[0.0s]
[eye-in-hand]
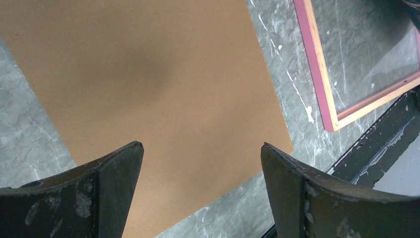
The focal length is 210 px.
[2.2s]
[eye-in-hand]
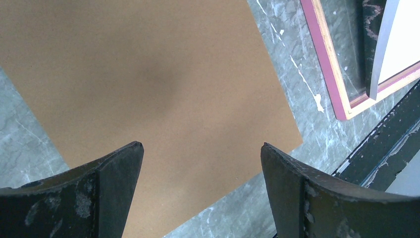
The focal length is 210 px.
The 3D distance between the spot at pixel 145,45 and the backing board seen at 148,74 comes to 35 mm.
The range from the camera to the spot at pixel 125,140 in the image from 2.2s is 267 mm.
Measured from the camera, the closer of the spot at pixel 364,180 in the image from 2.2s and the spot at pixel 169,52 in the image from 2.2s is the spot at pixel 169,52 in the image from 2.2s.
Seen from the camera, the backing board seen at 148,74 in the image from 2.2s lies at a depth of 269 mm.
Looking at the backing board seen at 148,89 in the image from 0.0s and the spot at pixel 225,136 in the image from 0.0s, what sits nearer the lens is the backing board seen at 148,89 in the image from 0.0s.
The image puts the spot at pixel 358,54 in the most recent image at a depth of 378 mm.
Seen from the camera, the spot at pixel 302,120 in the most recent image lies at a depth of 351 mm.
